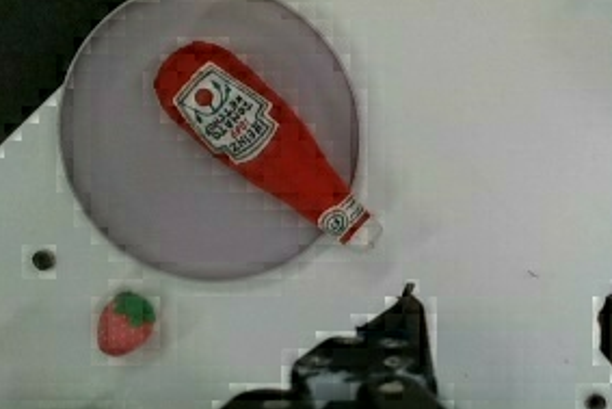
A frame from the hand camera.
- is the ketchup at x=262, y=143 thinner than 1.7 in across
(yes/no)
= No
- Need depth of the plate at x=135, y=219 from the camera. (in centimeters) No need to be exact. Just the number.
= 54
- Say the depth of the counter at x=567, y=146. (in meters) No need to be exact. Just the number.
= 0.55
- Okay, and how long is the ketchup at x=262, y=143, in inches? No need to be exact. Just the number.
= 8
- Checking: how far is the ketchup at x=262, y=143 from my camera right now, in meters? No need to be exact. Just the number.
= 0.50
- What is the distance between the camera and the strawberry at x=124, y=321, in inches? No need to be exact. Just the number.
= 21
